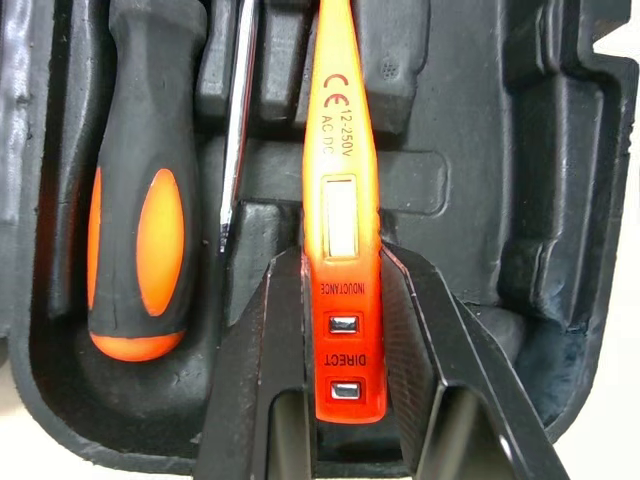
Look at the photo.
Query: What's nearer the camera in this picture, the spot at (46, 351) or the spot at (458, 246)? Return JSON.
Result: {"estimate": "spot at (46, 351)"}
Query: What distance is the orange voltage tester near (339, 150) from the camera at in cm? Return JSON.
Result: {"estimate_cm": 9}
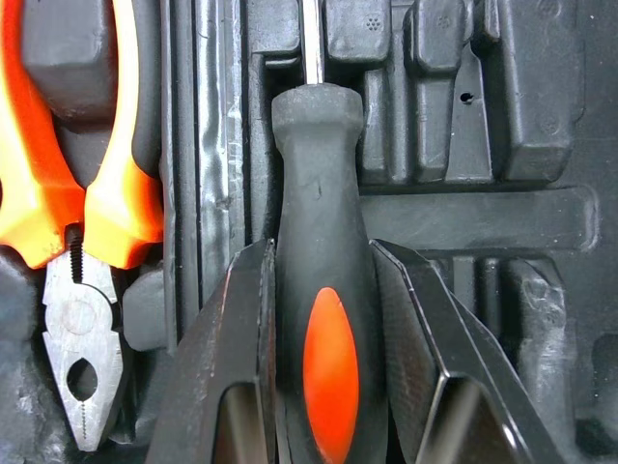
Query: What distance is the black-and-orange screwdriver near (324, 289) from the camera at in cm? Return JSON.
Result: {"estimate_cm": 8}
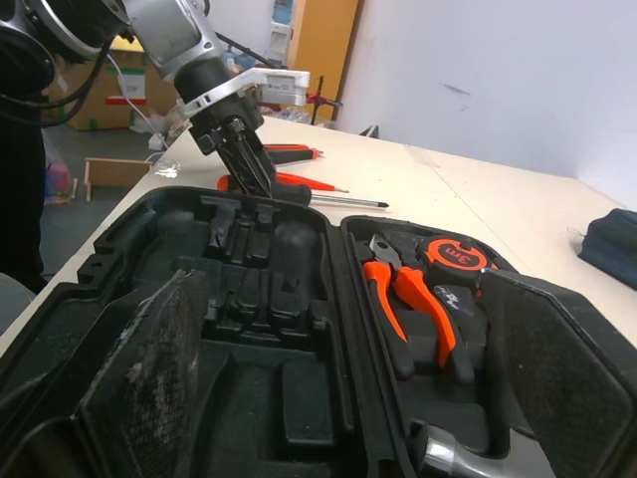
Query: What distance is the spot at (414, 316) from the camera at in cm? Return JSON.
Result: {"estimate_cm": 24}
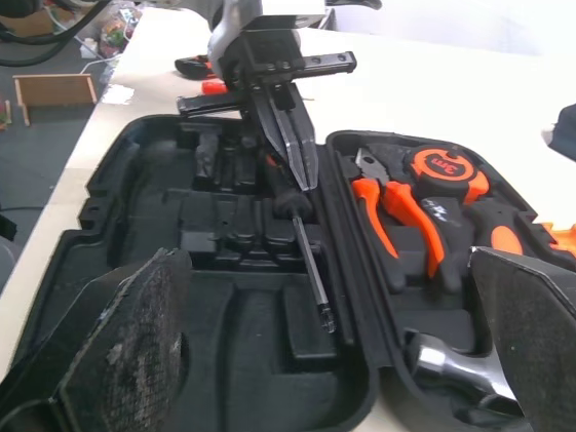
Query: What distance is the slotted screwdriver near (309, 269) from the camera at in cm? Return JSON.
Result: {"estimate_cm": 22}
